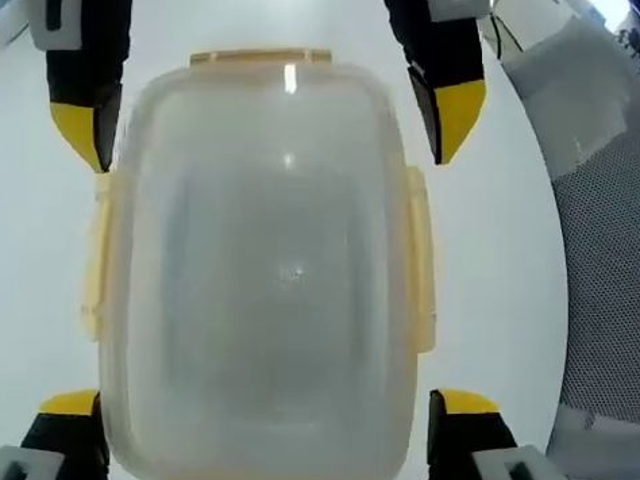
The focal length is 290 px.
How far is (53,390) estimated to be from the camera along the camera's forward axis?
0.364 ft

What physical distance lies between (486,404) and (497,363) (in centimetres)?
10.0

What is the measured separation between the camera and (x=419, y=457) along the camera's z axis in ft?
0.434

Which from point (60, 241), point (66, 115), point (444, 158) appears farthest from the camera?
point (60, 241)

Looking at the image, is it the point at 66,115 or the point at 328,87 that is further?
the point at 328,87

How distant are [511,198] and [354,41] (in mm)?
180

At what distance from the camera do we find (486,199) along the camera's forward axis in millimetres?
179

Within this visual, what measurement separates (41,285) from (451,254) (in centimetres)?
28.1

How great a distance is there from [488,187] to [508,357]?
0.120 m

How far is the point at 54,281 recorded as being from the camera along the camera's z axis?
0.131 metres

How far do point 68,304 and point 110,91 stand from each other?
0.144 meters

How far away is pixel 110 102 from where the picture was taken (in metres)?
0.073

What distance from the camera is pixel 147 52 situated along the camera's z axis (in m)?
0.184

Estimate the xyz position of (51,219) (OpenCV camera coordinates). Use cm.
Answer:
(-19.3, -2.0, 14.0)

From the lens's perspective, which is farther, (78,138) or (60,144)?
(60,144)

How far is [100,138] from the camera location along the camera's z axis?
7.9 centimetres

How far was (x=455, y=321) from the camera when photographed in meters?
0.156

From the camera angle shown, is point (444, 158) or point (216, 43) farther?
point (216, 43)

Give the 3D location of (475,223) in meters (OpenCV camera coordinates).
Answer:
(0.106, -0.012, 0.173)

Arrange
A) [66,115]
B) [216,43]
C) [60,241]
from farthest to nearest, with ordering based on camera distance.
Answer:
[216,43], [60,241], [66,115]

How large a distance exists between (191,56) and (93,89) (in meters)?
0.162

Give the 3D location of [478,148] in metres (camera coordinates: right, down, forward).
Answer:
(0.125, -0.072, 0.190)

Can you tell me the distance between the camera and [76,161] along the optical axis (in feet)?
0.501
